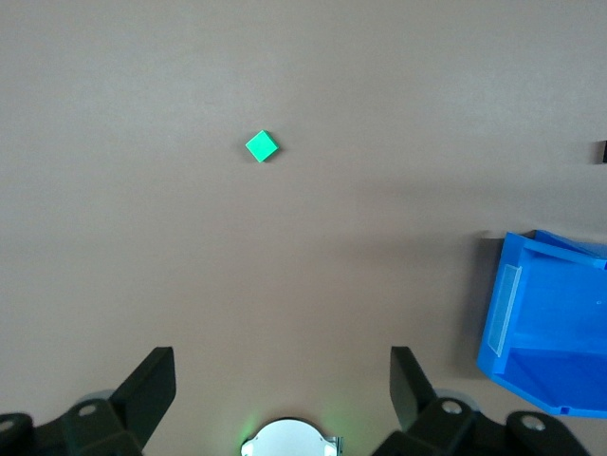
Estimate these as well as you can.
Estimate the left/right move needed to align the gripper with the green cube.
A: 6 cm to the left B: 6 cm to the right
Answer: A: 6 cm to the left
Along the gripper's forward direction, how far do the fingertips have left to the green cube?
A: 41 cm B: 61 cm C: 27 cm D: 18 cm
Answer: A: 41 cm
